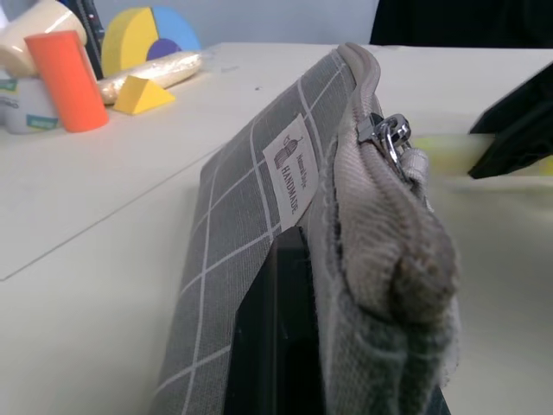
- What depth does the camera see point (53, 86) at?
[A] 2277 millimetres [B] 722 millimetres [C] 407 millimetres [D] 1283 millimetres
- [C] 407 millimetres
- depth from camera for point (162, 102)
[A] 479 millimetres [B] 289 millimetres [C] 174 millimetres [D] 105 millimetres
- [A] 479 millimetres
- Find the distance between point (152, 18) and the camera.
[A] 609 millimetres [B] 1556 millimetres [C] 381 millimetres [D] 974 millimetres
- [A] 609 millimetres
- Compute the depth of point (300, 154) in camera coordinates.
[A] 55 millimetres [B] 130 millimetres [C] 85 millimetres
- [B] 130 millimetres
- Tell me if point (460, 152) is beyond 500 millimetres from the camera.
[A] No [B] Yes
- [A] No
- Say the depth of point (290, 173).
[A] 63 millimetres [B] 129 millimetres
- [B] 129 millimetres
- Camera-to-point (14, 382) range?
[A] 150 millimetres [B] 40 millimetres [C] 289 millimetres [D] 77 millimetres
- [A] 150 millimetres
